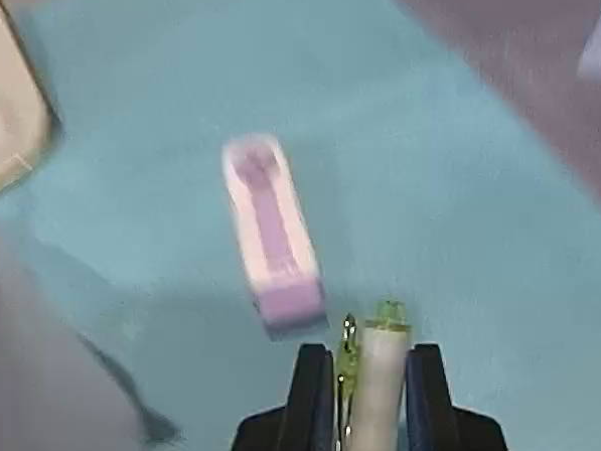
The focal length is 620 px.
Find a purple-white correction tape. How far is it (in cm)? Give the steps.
Location: (270, 227)
Endpoints: (237, 240), (304, 221)
Apparent size = sqrt((304 - 237)^2 + (240 - 221)^2) = 70 px
Physical size ≈ 2.3 cm
Depth = focal length * physical size / apparent size = 620 * 2.3 / 70 = 20.4 cm
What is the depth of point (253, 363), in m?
0.187
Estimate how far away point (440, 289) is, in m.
0.205
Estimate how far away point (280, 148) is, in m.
0.225
